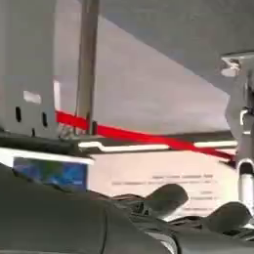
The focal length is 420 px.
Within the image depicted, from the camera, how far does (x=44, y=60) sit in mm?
1475

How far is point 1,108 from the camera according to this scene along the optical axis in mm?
1333

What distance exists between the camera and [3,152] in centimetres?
127.5

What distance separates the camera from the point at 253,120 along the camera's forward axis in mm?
2001

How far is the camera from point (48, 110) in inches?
57.24
